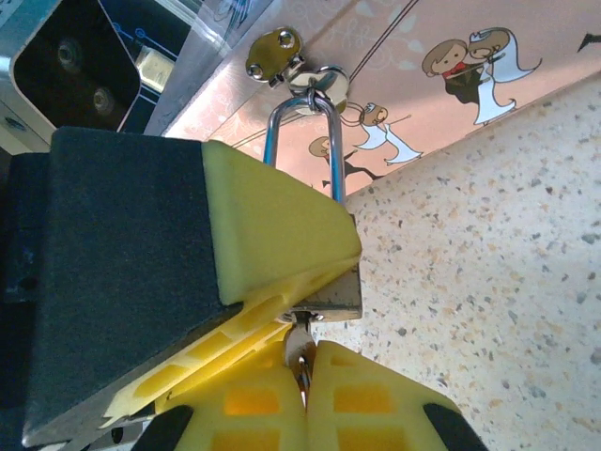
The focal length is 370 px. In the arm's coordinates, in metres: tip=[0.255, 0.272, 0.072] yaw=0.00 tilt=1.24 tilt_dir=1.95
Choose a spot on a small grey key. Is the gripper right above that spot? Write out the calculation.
Small grey key: at (300, 341)
Going straight down, the gripper lands at: (307, 365)
Offset right in the picture ≈ 0.007 m
Offset up in the picture ≈ 0.003 m
Picture right, in the arm's axes = (cos(yaw), sin(yaw)) = (cos(0.00), sin(0.00)) = (1.000, 0.000)
Picture up, in the arm's axes = (-sin(yaw), cos(yaw)) = (0.000, 1.000)
Move = offset right · picture right + offset up · picture up = 0.007 · (1.000, 0.000) + 0.003 · (0.000, 1.000) = (0.007, 0.003) m
Target = tip + move = (0.255, 0.272) + (0.007, 0.003) = (0.262, 0.275) m
Length of the move = √(0.007² + 0.003²) = 0.008 m
Lined up (within 0.02 m)? 0.008 < 0.02, so yes
